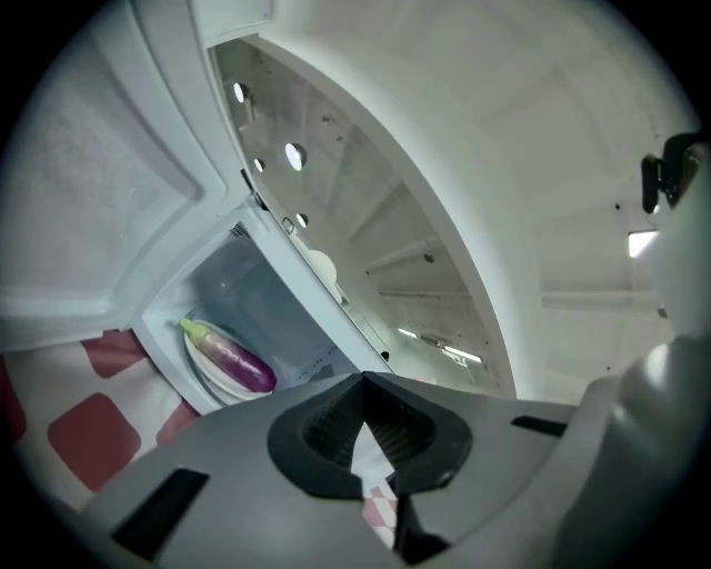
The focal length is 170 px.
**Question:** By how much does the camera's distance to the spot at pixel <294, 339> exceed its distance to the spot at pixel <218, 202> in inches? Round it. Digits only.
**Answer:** 12

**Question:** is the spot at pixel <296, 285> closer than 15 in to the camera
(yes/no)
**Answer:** Yes.

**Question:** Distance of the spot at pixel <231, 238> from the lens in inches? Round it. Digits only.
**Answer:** 7

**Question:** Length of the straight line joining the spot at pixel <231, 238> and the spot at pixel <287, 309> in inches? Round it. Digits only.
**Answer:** 11

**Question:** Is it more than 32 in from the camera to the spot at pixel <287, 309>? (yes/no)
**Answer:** No.

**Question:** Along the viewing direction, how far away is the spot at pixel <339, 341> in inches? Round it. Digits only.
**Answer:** 8

